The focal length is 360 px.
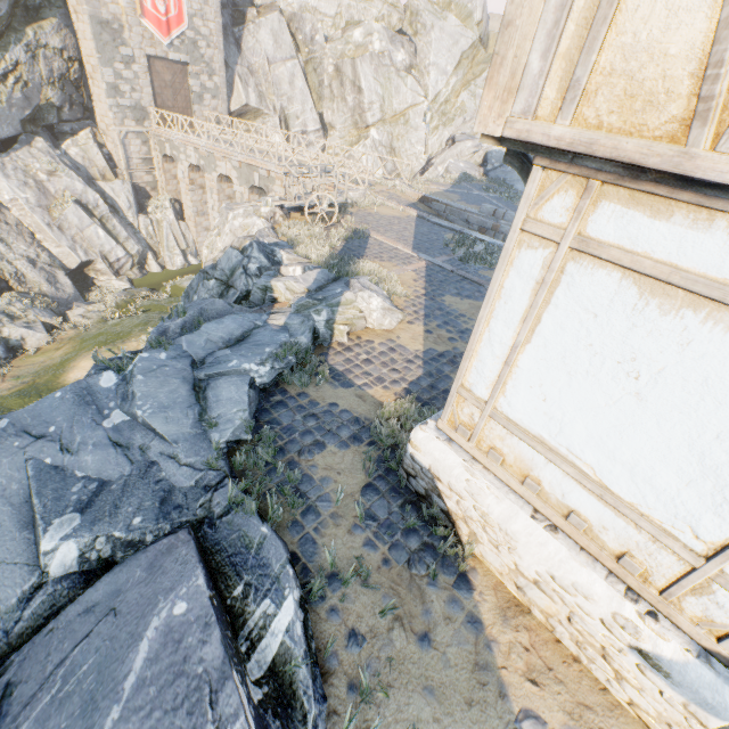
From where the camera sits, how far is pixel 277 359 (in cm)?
624

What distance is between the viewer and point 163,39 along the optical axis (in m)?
23.5

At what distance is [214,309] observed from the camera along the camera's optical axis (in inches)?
292

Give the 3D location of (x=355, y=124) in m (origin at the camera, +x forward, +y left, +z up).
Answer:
(33.28, 0.78, 21.89)

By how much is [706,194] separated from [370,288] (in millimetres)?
6869

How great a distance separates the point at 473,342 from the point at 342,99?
38.0 metres

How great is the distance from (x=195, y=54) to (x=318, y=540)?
111 ft

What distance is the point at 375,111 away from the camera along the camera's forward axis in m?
32.7

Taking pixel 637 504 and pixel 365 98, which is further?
pixel 365 98

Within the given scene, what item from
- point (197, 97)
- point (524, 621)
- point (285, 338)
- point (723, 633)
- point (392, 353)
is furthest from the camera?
point (197, 97)

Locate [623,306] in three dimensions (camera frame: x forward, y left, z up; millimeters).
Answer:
(2639, -1876, 416)

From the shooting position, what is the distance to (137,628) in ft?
7.96

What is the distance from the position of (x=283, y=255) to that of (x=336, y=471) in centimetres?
709

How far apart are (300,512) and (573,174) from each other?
4.27 m

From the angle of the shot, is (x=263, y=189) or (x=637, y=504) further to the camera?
(x=263, y=189)

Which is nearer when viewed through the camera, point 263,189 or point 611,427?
point 611,427

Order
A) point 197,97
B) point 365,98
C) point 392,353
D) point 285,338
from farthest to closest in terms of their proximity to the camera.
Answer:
point 365,98
point 197,97
point 392,353
point 285,338

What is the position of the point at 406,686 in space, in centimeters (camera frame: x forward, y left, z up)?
(324, -37, -286)

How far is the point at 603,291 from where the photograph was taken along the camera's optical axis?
2707mm

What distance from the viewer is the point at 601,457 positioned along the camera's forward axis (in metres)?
3.09

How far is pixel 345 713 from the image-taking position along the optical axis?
3041 mm

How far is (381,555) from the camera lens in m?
4.12

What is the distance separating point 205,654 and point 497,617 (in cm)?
288
